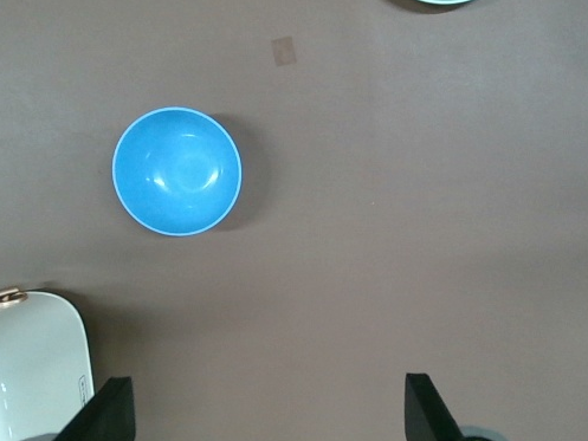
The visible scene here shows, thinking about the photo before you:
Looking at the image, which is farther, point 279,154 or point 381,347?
point 381,347

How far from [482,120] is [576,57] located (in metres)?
0.128

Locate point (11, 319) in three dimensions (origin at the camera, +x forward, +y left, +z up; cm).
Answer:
(46.7, 28.6, -10.1)

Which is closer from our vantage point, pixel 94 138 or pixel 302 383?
pixel 94 138

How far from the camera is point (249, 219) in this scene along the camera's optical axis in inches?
21.32

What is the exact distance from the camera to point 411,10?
0.505m

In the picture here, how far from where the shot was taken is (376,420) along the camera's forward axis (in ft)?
1.909

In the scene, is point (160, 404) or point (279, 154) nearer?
point (279, 154)

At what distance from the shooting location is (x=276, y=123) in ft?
1.720

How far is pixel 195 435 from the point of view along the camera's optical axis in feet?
1.916

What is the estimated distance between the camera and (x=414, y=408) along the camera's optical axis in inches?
5.30

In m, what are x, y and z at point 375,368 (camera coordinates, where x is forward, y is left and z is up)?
(0.571, -0.101, -0.183)

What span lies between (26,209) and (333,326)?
0.389 meters

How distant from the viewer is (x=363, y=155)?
53.0cm

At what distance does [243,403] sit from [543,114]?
0.503 meters

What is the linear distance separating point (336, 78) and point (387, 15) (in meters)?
0.089

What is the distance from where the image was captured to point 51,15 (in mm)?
504

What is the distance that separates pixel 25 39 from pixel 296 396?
524 mm

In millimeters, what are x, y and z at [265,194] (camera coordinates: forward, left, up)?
(537, 33, 31)

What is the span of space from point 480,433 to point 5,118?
2.273 feet

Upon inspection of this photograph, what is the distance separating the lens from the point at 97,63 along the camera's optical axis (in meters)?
0.512
